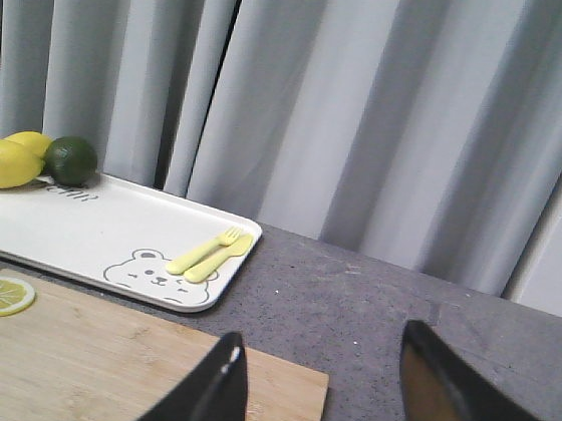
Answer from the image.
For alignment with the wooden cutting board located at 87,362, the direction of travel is left.
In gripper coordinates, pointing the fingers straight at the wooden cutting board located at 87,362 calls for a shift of 18.6 centimeters to the left and 16.6 centimeters down.
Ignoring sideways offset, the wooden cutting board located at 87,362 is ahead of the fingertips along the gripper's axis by 23.1 centimeters.
